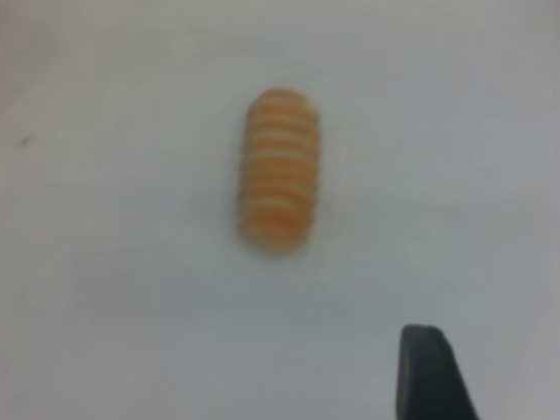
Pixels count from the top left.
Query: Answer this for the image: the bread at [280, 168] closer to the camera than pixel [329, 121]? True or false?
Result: true
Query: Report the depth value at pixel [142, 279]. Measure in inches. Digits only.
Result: 18.1
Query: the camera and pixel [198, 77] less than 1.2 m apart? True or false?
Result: true
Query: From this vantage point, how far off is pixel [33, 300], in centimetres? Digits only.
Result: 45.0
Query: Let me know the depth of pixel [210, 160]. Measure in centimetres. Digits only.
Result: 51.9
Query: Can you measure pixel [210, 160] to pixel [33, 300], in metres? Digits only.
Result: 0.175
